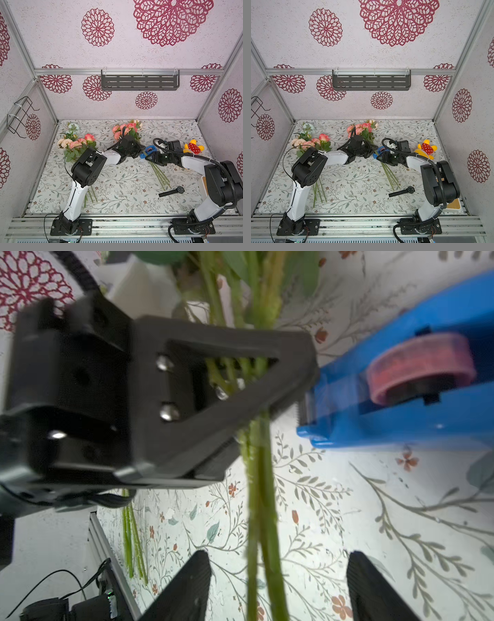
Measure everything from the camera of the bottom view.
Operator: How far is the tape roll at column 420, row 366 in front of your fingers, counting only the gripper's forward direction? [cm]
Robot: Approximately 2.3 centimetres.
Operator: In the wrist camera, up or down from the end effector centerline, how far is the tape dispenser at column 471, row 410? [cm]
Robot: 5.8 centimetres up.
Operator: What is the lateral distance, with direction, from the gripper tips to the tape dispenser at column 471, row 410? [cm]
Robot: 6.7 centimetres to the right.
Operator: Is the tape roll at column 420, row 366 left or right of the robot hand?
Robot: Right.
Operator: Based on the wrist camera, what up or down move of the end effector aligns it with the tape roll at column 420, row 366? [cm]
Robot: 7.0 centimetres up.
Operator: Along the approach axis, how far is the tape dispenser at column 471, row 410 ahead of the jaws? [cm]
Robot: Approximately 1.4 centimetres.
